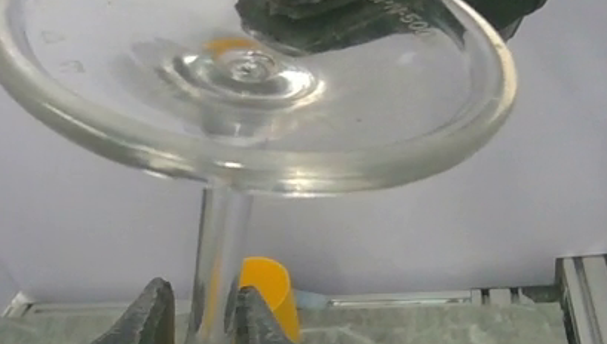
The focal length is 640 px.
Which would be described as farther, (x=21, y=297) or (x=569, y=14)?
(x=21, y=297)

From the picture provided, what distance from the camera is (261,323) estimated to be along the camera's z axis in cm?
11.6

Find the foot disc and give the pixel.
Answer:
[98, 28]

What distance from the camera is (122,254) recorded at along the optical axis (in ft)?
2.629

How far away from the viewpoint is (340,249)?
2.435 feet

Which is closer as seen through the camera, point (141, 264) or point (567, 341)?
point (567, 341)

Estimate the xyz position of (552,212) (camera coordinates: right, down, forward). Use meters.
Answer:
(0.250, 0.043, 0.676)

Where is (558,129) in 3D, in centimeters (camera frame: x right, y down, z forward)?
(23.4, -3.8, 62.5)

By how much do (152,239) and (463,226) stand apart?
1.204 ft

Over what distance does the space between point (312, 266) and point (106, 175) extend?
0.267 meters

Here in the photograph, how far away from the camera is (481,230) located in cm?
70.0

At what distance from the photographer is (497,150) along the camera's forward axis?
647 mm

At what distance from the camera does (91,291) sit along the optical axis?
2.801 feet

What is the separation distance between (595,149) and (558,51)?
0.110 m

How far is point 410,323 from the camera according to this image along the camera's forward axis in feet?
2.195

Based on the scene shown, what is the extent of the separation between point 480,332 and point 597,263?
0.501 ft

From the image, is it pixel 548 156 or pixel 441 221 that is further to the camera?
pixel 441 221

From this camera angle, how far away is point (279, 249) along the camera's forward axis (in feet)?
2.482
